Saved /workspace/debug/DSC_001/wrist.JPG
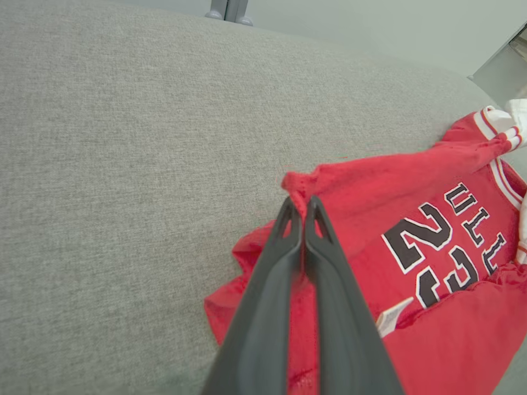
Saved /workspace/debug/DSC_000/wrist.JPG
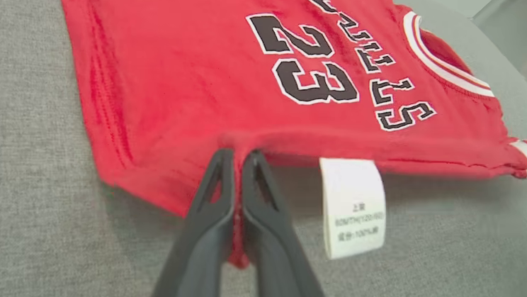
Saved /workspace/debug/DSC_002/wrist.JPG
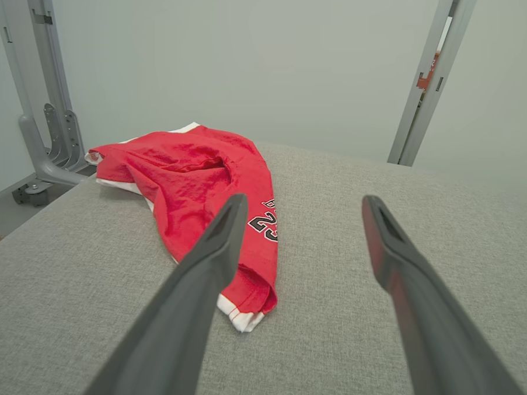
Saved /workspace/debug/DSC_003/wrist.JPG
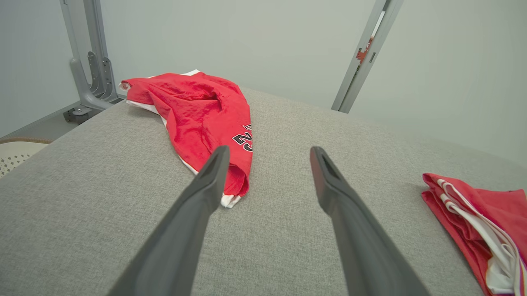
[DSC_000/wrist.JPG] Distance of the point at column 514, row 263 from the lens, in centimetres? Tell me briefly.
30.8 centimetres from the camera.
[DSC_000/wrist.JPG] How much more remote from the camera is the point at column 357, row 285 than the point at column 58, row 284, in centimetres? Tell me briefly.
It's 7.6 centimetres farther away.
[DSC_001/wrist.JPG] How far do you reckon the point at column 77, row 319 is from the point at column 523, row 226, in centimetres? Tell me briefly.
approx 38.5 centimetres
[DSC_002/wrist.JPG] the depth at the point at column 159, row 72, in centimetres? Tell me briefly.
That's 80.6 centimetres.
